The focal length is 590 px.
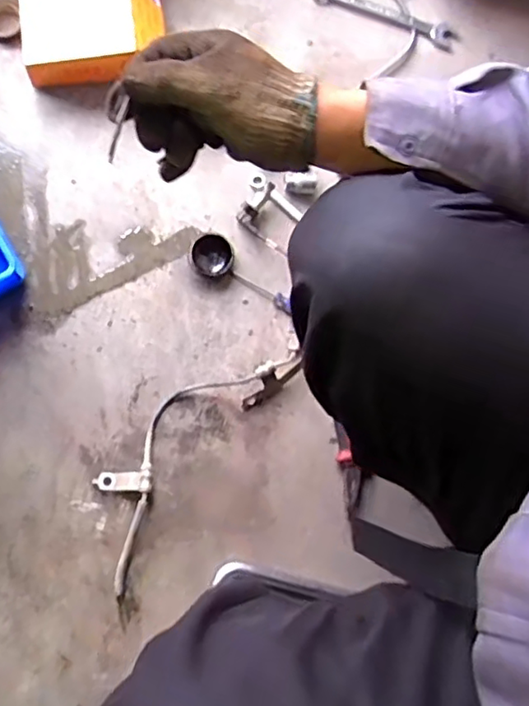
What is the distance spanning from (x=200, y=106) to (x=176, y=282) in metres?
0.397

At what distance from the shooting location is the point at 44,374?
0.699 m

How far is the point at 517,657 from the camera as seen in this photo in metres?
0.304

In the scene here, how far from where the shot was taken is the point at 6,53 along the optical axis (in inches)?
27.71

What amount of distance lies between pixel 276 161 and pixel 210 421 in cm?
40.3

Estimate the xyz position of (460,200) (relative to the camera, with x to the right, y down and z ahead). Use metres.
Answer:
(0.118, -0.097, 0.373)

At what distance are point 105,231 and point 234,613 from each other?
0.463 meters

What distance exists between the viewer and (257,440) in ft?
2.457

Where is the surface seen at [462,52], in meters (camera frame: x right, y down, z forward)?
(0.280, -0.428, 0.816)

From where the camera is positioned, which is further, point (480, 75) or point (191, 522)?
point (191, 522)

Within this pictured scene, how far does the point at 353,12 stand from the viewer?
80.2 centimetres

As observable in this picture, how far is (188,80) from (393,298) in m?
0.179

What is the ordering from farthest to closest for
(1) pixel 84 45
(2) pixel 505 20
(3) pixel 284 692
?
(2) pixel 505 20
(1) pixel 84 45
(3) pixel 284 692

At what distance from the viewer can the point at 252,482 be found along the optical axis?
746 millimetres

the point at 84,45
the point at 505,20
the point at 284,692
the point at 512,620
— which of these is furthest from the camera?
the point at 505,20

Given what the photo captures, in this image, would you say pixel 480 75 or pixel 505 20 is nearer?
pixel 480 75

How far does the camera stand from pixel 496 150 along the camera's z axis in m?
0.376

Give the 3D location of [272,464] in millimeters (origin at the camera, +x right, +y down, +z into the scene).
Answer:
(3, 119, 751)

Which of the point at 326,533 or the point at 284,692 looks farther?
the point at 326,533

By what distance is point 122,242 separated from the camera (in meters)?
0.728

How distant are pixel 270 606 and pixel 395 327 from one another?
8.30 inches

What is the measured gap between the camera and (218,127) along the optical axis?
365 mm

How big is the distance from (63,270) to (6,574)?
33.6 cm
